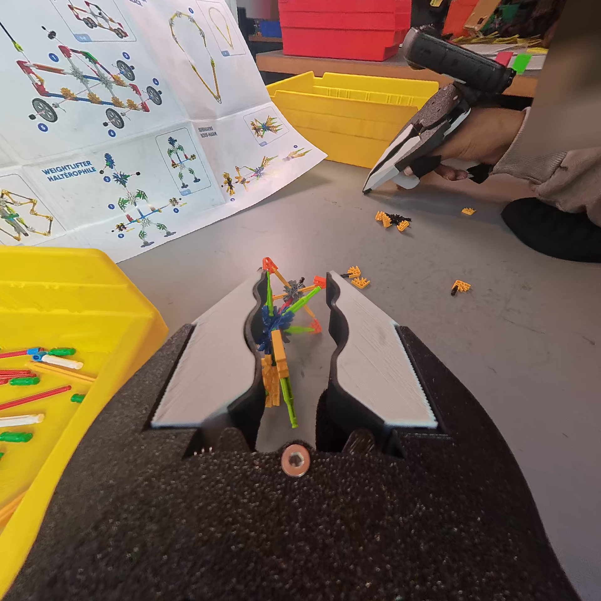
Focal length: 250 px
Operator: Would you say the spot at pixel (311, 122) or the spot at pixel (468, 319) is farther from the camera?
Robot: the spot at pixel (311, 122)
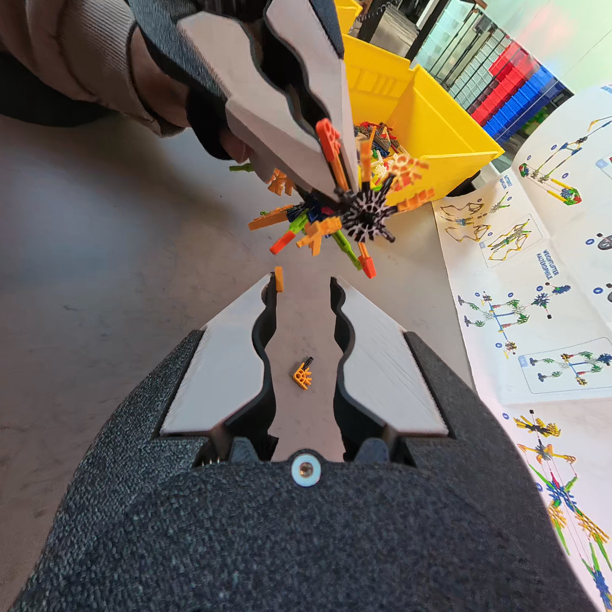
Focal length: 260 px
Operator: Would you say the spot at pixel (120, 216) or the spot at pixel (366, 23) is farther from the camera?
Robot: the spot at pixel (366, 23)
